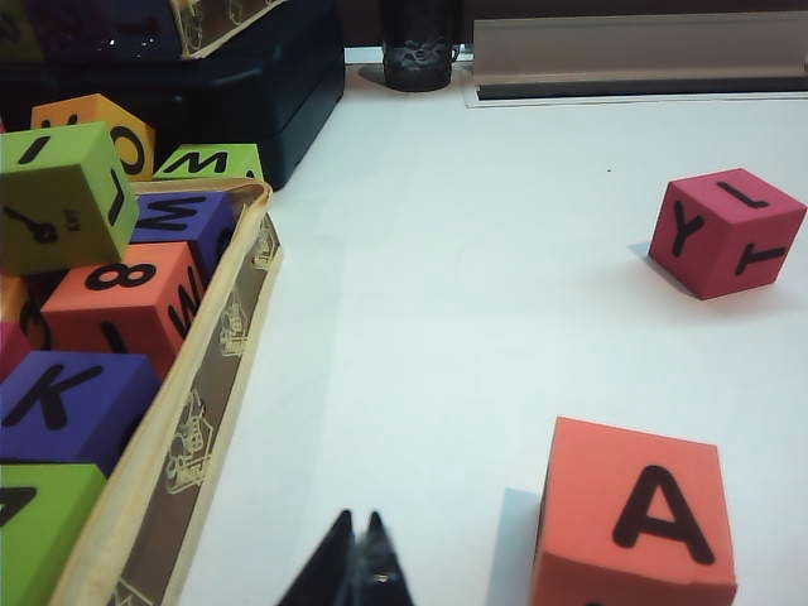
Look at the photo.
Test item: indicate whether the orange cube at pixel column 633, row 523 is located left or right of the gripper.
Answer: right
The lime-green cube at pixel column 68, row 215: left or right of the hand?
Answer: left
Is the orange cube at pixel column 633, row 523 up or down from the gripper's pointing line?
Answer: down
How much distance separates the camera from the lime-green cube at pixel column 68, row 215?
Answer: 10.1in
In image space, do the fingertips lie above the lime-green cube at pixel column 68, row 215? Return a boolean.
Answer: false
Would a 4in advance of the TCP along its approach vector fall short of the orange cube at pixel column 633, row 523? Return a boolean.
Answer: false
